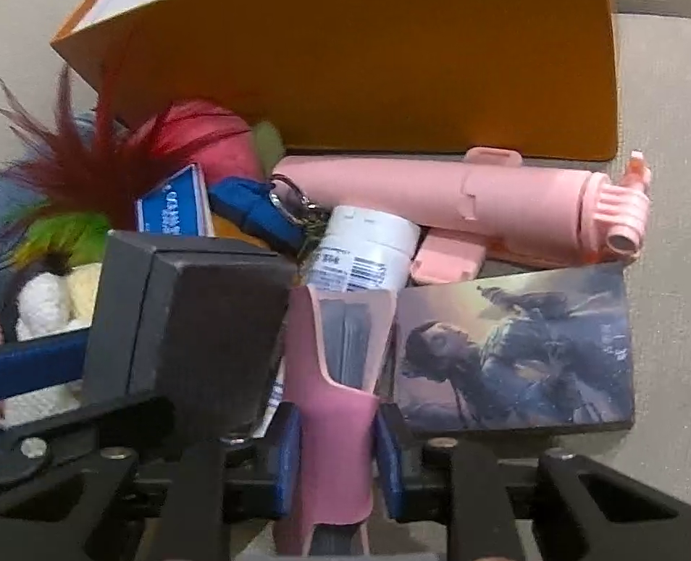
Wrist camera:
What's the depth to the pink tube near 463,205? In cm, please. Digits only.

19.3

Is the camera closer to the spot at 416,283 than to the pink case near 337,436? Reply YES or NO.

NO.

Who's closer to the camera, the picture card near 517,354 or the white bottle near 366,250?

picture card

Answer this for the image: the spot at 342,486 closer to the camera than the spot at 365,69? Reply YES or NO.

YES.

How far is the spot at 291,89 from me, looking through this camera? In cm, please. Digits only.

23.8

State how much farther from the camera the spot at 188,0 is than the spot at 77,475. In cm, please. Digits only.

12.5

Say the depth of the spot at 588,153. In cm, please. Digits only.

21.3

Length of the straight line joining the picture card near 517,354 and the white bottle near 366,250? In cm, please. Digits only.

7.3

